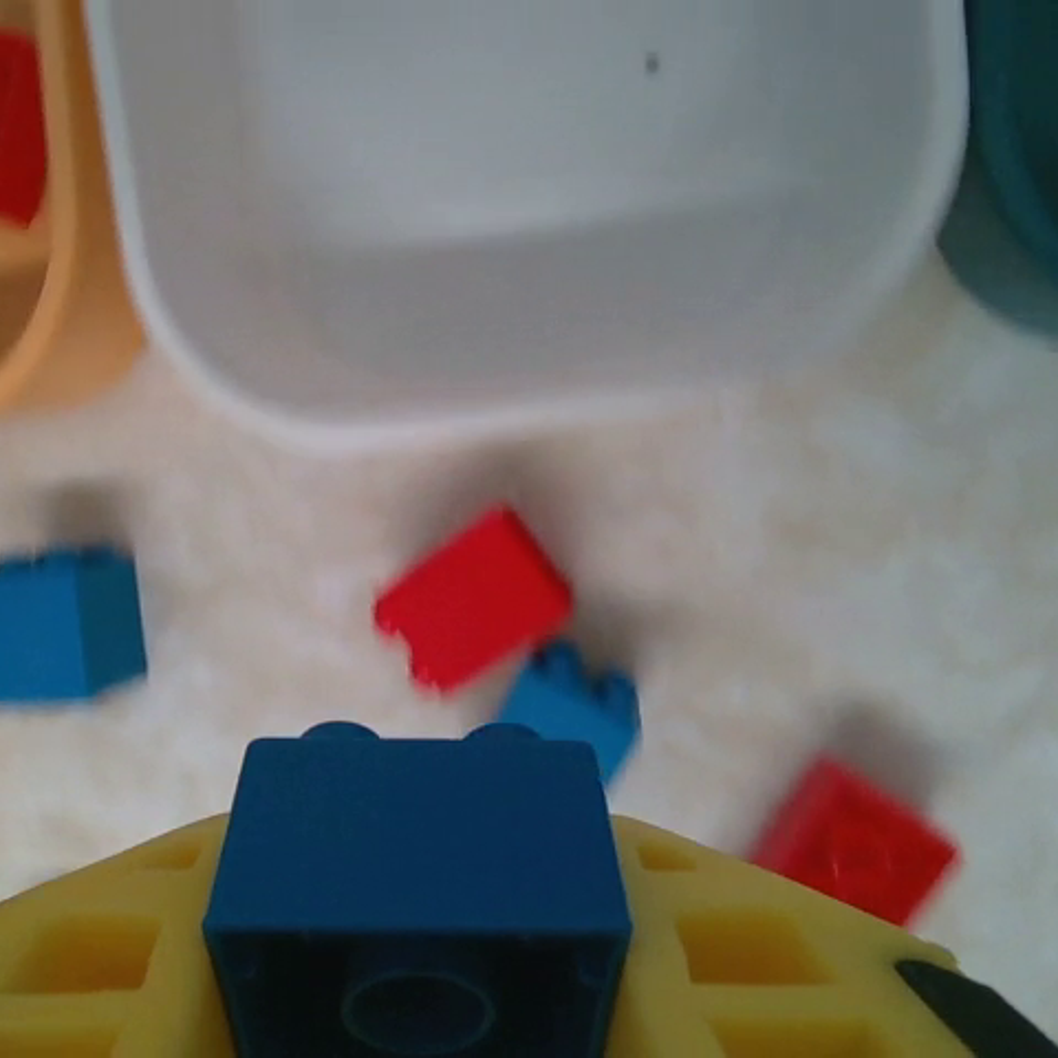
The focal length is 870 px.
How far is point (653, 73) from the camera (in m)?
0.22
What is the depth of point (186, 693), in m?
0.26
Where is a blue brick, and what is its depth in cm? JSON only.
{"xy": [415, 871], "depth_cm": 6.4}
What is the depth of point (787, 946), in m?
0.06
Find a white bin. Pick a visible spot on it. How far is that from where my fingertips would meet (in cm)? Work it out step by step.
Where the fingertips would meet: pixel (420, 866), depth ≈ 9.3 cm
White bin: pixel (545, 131), depth ≈ 22.4 cm
Ahead = object depth - fingertip depth = 22.4 - 9.3 = 13.1 cm
Right of the fingertips ≈ 3.3 cm
Down from the fingertips ≈ -14.1 cm
Total distance = √(ahead² + right² + down²) = √(13.1² + 3.3² + (-14.1)²) = 19.5 cm
